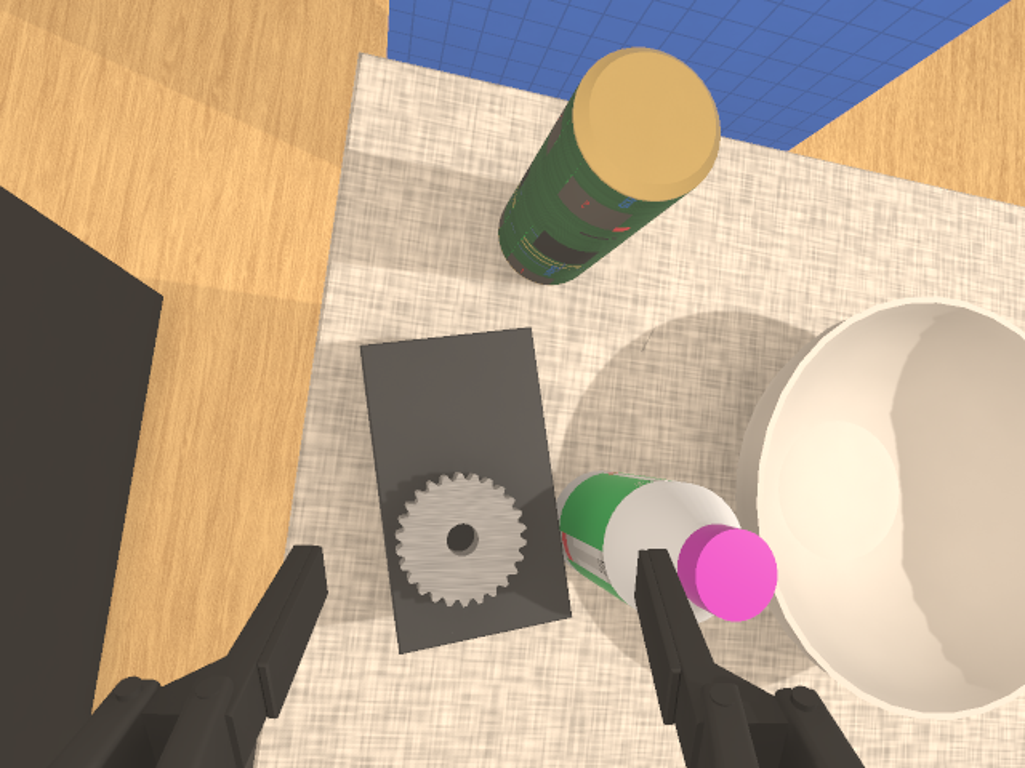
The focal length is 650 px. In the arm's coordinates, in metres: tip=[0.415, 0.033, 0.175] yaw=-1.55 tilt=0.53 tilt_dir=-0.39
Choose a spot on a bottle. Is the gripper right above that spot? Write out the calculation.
Bottle: at (673, 522)
Going straight down, the gripper lands at: (442, 524)
Error right in the image ≈ 0.079 m
Error up in the image ≈ 0.004 m
Image right, in the arm's axes = (cos(yaw), sin(yaw)) = (cos(-1.55), sin(-1.55)) = (0.021, -1.000)
Image up, in the arm's axes = (-sin(yaw), cos(yaw)) = (1.000, 0.021)
Move = error right × image right + error up × image up = 0.079 × (0.021, -1.000) + 0.004 × (1.000, 0.021) = (0.006, -0.079) m
New position = tip + move = (0.415, 0.033) + (0.006, -0.079) = (0.421, -0.046) m
Length of the move = √(0.006² + (-0.079)²) = 0.079 m
Lined up (within 0.02 m)? 0.079 ≥ 0.02, so no
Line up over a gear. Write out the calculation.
Gear: at (473, 562)
Going straight down, the gripper lands at: (442, 524)
Error right in the image ≈ 0.012 m
Error up in the image ≈ -0.014 m
Image right, in the arm's axes = (cos(yaw), sin(yaw)) = (cos(-1.55), sin(-1.55)) = (0.021, -1.000)
Image up, in the arm's axes = (-sin(yaw), cos(yaw)) = (1.000, 0.021)
Move = error right × image right + error up × image up = 0.012 × (0.021, -1.000) + (-0.014) × (1.000, 0.021) = (-0.014, -0.012) m
New position = tip + move = (0.415, 0.033) + (-0.014, -0.012) = (0.401, 0.021) m
Length of the move = √((-0.014)² + (-0.012)²) = 0.018 m
Lined up before the move (within 0.02 m)? 0.018 < 0.02, so yes
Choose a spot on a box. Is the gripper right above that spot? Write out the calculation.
Box: at (465, 432)
Going straight down, the gripper lands at: (442, 524)
Error right in the image ≈ 0.010 m
Error up in the image ≈ 0.037 m
Image right, in the arm's axes = (cos(yaw), sin(yaw)) = (cos(-1.55), sin(-1.55)) = (0.021, -1.000)
Image up, in the arm's axes = (-sin(yaw), cos(yaw)) = (1.000, 0.021)
Move = error right × image right + error up × image up = 0.010 × (0.021, -1.000) + 0.037 × (1.000, 0.021) = (0.037, -0.009) m
New position = tip + move = (0.415, 0.033) + (0.037, -0.009) = (0.452, 0.024) m
Length of the move = √(0.037² + (-0.009)²) = 0.038 m
Lined up (within 0.02 m)? 0.038 ≥ 0.02, so no
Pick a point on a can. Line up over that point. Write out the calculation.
Can: at (610, 164)
Going straight down, the gripper lands at: (442, 524)
Error right in the image ≈ 0.045 m
Error up in the image ≈ 0.123 m
Image right, in the arm's axes = (cos(yaw), sin(yaw)) = (cos(-1.55), sin(-1.55)) = (0.021, -1.000)
Image up, in the arm's axes = (-sin(yaw), cos(yaw)) = (1.000, 0.021)
Move = error right × image right + error up × image up = 0.045 × (0.021, -1.000) + 0.123 × (1.000, 0.021) = (0.124, -0.042) m
New position = tip + move = (0.415, 0.033) + (0.124, -0.042) = (0.539, -0.009) m
Length of the move = √(0.124² + (-0.042)²) = 0.131 m
Lined up before the move (within 0.02 m)? 0.131 ≥ 0.02, so no
